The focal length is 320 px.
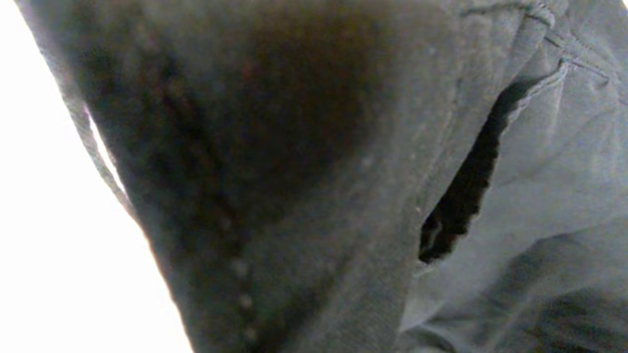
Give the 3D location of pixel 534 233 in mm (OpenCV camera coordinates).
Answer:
(164, 42, 235)

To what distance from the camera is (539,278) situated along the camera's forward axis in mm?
240

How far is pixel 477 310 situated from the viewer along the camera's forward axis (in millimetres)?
249

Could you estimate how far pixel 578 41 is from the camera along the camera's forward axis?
21.2 centimetres

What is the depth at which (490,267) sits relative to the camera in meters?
0.241

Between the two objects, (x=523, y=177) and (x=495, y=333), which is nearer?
(x=523, y=177)

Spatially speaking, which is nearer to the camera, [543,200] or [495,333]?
[543,200]

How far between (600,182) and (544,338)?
12.9cm

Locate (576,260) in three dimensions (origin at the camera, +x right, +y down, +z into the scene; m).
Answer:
(0.197, 0.062, 0.236)

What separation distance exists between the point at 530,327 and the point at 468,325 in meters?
0.049

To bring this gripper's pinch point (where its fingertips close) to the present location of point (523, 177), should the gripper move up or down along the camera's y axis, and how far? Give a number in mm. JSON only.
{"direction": "up", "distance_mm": 33}

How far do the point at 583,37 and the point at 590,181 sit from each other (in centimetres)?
9.9

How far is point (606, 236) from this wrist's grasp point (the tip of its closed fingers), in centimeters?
25.7

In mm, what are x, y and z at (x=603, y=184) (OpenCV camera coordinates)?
(204, 5, 221)

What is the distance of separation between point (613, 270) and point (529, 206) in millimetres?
81

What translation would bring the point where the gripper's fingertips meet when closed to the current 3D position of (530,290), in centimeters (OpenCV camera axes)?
(16.6, 5.3, 14.6)

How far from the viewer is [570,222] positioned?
231 millimetres

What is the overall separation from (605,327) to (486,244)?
113 mm

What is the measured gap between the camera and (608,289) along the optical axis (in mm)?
236

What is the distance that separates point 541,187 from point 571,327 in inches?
4.59

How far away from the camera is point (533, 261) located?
24.2cm

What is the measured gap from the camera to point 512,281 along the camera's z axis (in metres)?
0.244

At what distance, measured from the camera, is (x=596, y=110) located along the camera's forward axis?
21.8 cm
